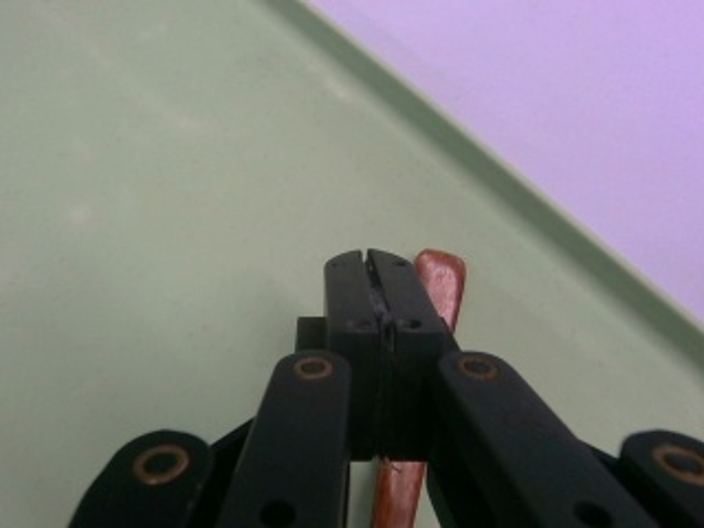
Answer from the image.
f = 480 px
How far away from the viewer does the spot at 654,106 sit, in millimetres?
184 millimetres.
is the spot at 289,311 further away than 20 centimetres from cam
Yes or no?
No.
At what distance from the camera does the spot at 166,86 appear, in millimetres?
174 millimetres.
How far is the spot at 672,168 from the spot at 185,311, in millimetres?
175 millimetres.
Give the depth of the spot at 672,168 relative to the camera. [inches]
6.9 inches.
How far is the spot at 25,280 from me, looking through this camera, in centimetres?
14.7 centimetres.
